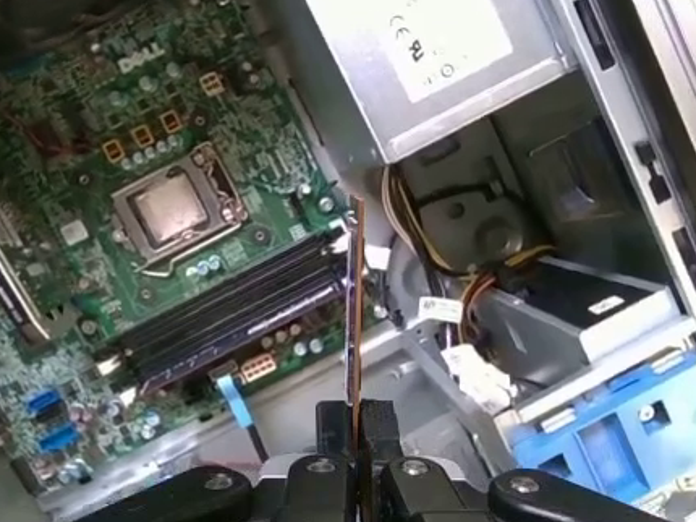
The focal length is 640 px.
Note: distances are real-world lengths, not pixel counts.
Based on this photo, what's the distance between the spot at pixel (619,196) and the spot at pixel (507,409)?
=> 9.3 centimetres
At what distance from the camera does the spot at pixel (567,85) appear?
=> 26.1 centimetres
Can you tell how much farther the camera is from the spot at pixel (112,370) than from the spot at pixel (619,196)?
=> 10.5 centimetres
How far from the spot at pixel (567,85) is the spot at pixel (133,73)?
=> 23.3 centimetres
